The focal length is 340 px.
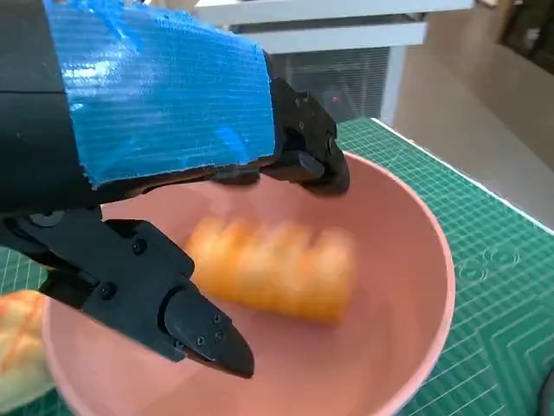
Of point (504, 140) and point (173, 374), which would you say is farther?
point (504, 140)

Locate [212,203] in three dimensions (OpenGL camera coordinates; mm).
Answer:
(-47, 5, -251)

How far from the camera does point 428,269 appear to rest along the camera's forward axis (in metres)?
0.176

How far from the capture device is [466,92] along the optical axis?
2034 millimetres

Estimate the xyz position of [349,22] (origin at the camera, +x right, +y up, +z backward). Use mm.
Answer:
(200, 513, -920)

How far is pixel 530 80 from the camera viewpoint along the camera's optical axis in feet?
6.859

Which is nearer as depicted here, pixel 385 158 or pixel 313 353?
pixel 313 353

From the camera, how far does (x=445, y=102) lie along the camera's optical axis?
195.0 centimetres

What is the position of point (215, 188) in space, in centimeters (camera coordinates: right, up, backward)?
(-4.4, 1.6, -25.1)

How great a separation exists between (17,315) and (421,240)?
0.245 metres

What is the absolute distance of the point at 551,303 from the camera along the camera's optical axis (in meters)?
0.237

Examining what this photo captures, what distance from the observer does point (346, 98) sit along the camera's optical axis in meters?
1.322

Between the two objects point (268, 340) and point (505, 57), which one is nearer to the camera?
point (268, 340)

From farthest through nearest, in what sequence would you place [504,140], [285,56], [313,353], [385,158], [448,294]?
[504,140], [285,56], [385,158], [313,353], [448,294]

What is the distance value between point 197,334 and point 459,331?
0.672 ft

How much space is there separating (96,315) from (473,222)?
0.318m

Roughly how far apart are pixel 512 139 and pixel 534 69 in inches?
36.22

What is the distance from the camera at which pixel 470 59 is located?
7.494ft

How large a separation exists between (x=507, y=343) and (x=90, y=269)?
251mm

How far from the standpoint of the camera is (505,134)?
166.1 centimetres

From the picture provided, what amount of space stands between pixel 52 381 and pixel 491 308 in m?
0.292

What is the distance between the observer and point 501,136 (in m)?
1.657

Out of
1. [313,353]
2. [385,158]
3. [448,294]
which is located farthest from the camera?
[385,158]
